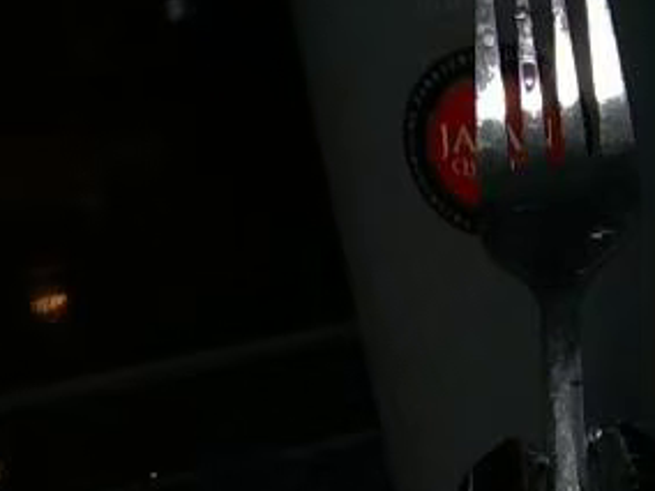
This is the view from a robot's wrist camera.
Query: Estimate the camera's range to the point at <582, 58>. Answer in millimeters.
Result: 129 mm.
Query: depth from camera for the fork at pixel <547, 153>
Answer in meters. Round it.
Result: 0.12 m.
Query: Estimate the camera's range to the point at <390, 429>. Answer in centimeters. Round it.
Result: 30 cm.
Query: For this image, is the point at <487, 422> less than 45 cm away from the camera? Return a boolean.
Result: True
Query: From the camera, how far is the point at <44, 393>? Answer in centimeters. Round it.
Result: 41 cm.
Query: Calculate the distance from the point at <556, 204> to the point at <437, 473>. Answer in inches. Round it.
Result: 7 in.
